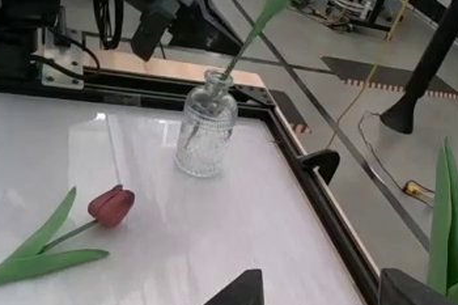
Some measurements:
Relative to the end effector, the long leaf @ (18, 269) falls on the left.
To reach the green tulip stem @ (88, 225), the hand has to go left.
